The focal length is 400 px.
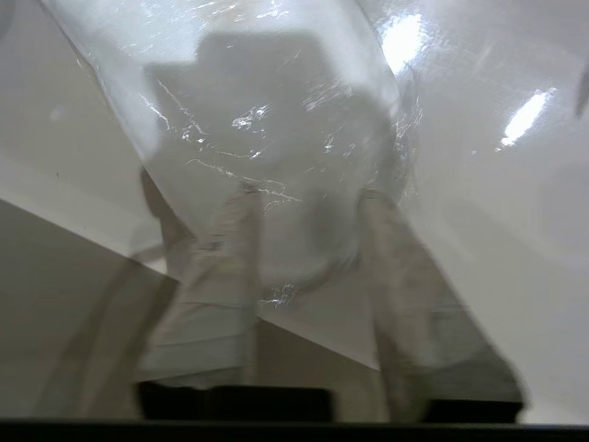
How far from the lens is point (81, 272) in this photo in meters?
0.207

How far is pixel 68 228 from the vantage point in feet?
0.677

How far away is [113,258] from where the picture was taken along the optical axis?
21.0 centimetres

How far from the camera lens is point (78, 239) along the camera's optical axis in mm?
208

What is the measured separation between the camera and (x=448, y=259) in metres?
0.192

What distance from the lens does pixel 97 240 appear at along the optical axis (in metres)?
0.208

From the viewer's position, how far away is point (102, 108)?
0.591ft

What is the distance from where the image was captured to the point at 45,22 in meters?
0.168

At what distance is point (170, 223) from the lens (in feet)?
0.663

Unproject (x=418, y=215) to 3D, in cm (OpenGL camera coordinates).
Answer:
(5.7, 0.3, -18.6)
